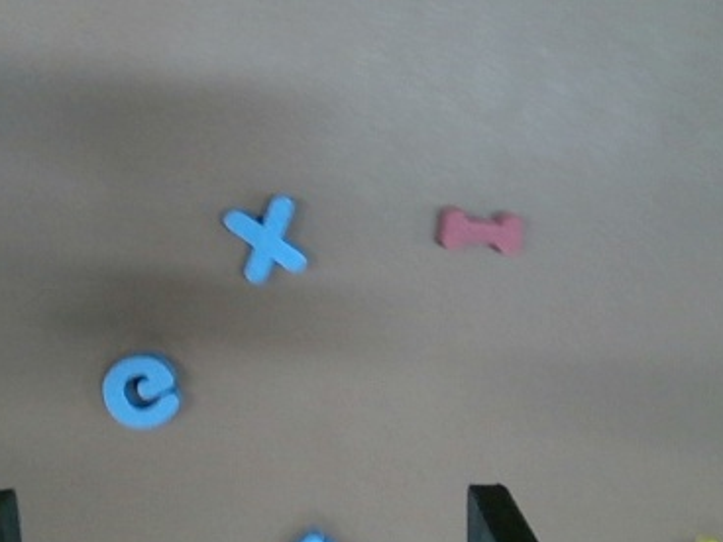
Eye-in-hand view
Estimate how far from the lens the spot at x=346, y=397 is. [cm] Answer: approx. 34.4 centimetres
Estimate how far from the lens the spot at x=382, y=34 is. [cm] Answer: approx. 31.0 centimetres
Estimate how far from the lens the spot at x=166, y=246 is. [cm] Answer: approx. 32.2 centimetres
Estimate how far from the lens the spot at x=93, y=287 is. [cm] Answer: approx. 32.3 centimetres
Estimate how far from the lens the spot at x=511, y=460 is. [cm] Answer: approx. 35.7 centimetres
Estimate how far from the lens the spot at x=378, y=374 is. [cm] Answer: approx. 34.2 centimetres
